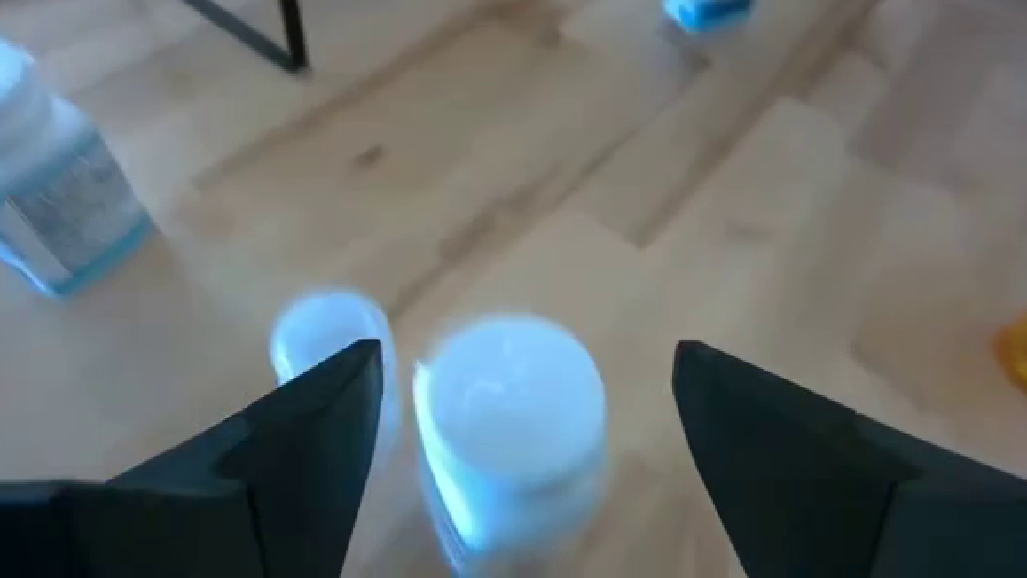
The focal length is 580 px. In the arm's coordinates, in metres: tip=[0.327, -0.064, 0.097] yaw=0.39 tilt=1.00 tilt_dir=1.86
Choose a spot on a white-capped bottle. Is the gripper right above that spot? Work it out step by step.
White-capped bottle: at (506, 417)
Spot straight below the gripper: (514, 399)
Offset right in the picture ≈ -0.002 m
Offset up in the picture ≈ -0.004 m
Picture right, in the arm's axes = (cos(yaw), sin(yaw)) = (cos(0.39), sin(0.39)) = (0.925, 0.380)
Picture up, in the arm's axes = (-sin(yaw), cos(yaw)) = (-0.380, 0.925)
Move = offset right × picture right + offset up × picture up = -0.002 × (0.925, 0.380) + (-0.004) × (-0.380, 0.925) = (0.000, -0.004) m
Target = tip + move = (0.327, -0.064) + (0.000, -0.004) = (0.327, -0.068) m
Distance to move = √(0.000² + (-0.004)²) = 0.004 m
Lined up (within 0.02 m)? 0.004 < 0.02, so yes
